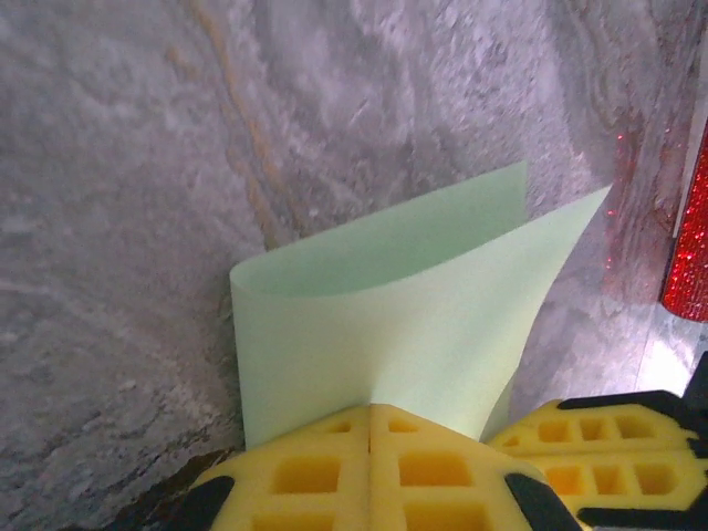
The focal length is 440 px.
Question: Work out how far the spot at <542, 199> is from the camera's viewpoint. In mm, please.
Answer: About 137 millimetres.

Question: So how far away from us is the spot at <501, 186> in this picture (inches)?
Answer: The spot at <501, 186> sits about 4.6 inches away.

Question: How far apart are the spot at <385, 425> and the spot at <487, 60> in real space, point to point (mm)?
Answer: Straight line: 84 millimetres.

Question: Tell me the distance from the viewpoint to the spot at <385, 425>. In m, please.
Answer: Approximately 0.080 metres.

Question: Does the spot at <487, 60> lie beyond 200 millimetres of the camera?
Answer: no

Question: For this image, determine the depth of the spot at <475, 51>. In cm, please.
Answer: 9.7 centimetres.

